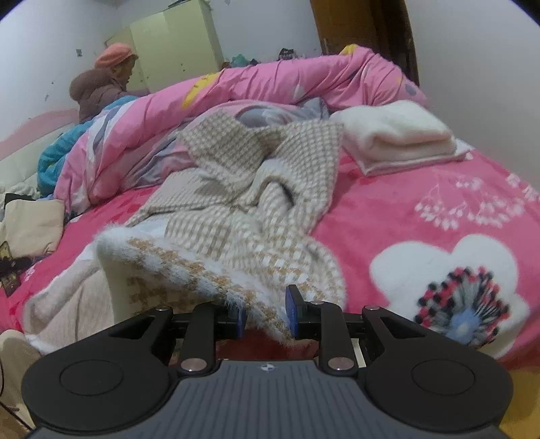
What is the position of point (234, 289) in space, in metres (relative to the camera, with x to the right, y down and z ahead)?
(-0.014, 0.025, 0.103)

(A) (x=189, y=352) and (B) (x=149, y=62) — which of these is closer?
(A) (x=189, y=352)

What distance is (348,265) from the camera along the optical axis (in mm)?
262

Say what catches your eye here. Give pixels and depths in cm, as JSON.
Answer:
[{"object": "bunched pink quilt", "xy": [270, 84], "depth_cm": 66.0}, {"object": "beige-and-white houndstooth knit sweater", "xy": [243, 203], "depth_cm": 41.0}, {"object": "orange hat", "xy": [111, 57], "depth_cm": 85.9}, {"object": "folded white garment", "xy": [398, 135], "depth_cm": 40.3}, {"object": "pink bed sheet", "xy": [422, 189], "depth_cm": 35.4}]

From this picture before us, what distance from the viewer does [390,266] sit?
0.794 ft

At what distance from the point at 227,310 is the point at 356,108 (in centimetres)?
55.0

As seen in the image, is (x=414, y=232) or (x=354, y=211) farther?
(x=354, y=211)

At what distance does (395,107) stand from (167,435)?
0.616 metres

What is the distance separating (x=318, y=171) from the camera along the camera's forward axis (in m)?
0.381

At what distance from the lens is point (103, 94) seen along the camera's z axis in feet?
2.747

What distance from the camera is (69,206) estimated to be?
658 millimetres

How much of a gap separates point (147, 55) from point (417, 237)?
2.545 meters

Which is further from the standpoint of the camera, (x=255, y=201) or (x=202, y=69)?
(x=202, y=69)

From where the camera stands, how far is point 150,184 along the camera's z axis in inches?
27.31

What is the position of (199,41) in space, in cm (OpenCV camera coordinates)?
(-63.1, -172.9, 175.6)

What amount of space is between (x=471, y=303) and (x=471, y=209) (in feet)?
0.548

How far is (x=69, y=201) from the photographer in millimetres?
655

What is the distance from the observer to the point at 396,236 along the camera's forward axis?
0.923 feet
